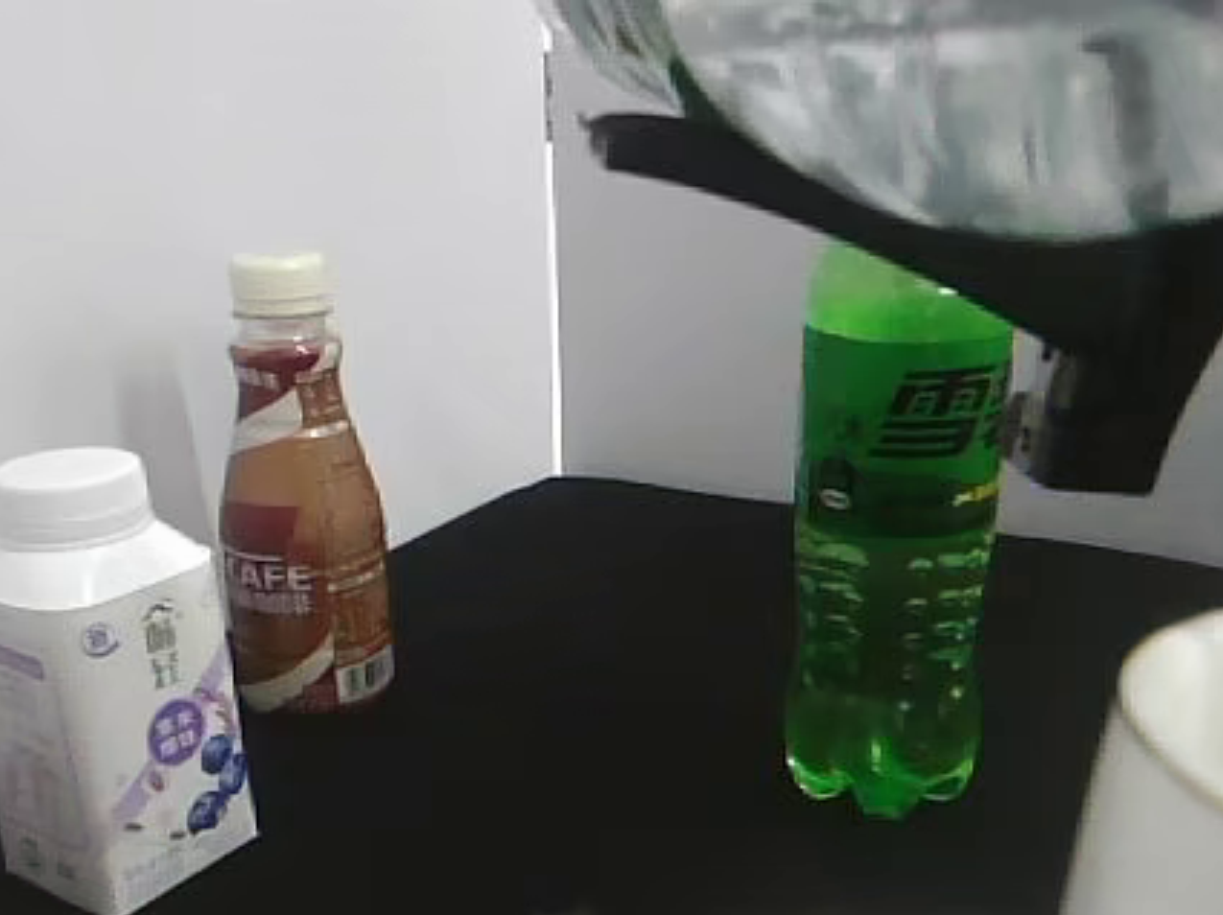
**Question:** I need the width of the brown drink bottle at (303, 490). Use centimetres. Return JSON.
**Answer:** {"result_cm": 5.2}

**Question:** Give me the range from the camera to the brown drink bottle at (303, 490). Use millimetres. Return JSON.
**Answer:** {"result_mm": 491}

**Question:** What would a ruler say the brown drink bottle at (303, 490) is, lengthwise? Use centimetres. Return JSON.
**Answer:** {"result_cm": 16.3}

